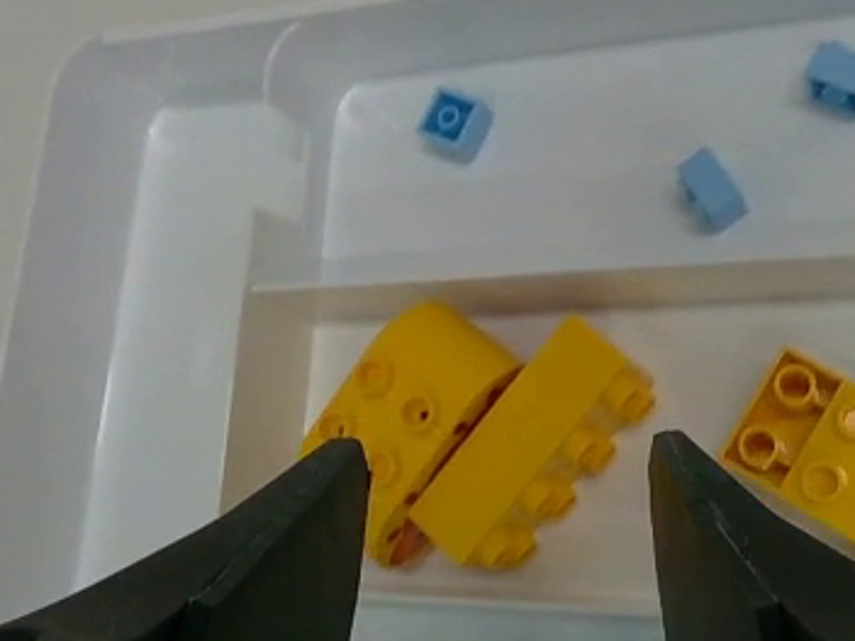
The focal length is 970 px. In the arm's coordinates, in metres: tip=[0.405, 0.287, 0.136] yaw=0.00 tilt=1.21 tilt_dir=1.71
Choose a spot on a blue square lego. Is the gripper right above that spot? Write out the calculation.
Blue square lego: at (841, 74)
Going straight down, the gripper lands at: (667, 527)
Gap right in the picture ≈ 0.055 m
Gap up in the picture ≈ 0.106 m
Picture right, in the arm's axes = (cos(yaw), sin(yaw)) = (cos(0.00), sin(0.00)) = (1.000, 0.000)
Picture up, in the arm's axes = (-sin(yaw), cos(yaw)) = (0.000, 1.000)
Move = gap right × picture right + gap up × picture up = 0.055 × (1.000, 0.000) + 0.106 × (0.000, 1.000) = (0.055, 0.106) m
New position = tip + move = (0.405, 0.287) + (0.055, 0.106) = (0.460, 0.393) m
Length of the move = √(0.055² + 0.106²) = 0.119 m
Lined up (within 0.02 m)? 0.119 ≥ 0.02, so no
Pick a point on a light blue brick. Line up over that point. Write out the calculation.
Light blue brick: at (712, 191)
Going straight down, the gripper lands at: (667, 527)
Gap right in the picture ≈ 0.020 m
Gap up in the picture ≈ 0.080 m
Picture right, in the arm's axes = (cos(yaw), sin(yaw)) = (cos(0.00), sin(0.00)) = (1.000, 0.000)
Picture up, in the arm's axes = (-sin(yaw), cos(yaw)) = (0.000, 1.000)
Move = gap right × picture right + gap up × picture up = 0.020 × (1.000, 0.000) + 0.080 × (0.000, 1.000) = (0.020, 0.080) m
New position = tip + move = (0.405, 0.287) + (0.020, 0.080) = (0.425, 0.367) m
Length of the move = √(0.020² + 0.080²) = 0.082 m
Lined up to begin with (within 0.02 m)? 0.082 ≥ 0.02, so no
